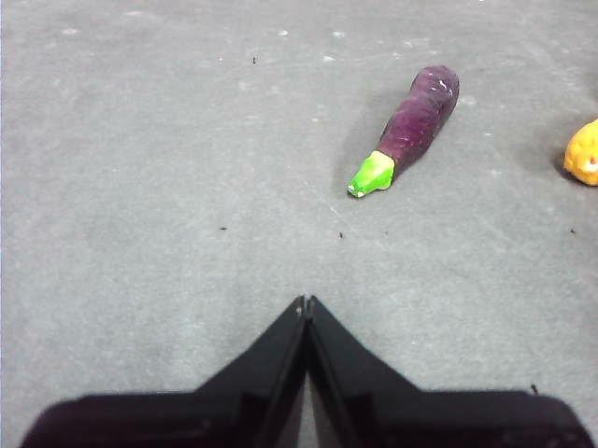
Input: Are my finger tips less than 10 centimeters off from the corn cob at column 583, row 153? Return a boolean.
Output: False
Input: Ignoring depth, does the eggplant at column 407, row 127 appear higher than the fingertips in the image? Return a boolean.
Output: True
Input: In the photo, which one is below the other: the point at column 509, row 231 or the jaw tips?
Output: The jaw tips
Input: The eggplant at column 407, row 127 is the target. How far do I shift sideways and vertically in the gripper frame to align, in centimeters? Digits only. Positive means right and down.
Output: [+7.2, -3.1]
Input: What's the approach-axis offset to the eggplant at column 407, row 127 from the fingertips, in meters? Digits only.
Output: 0.190
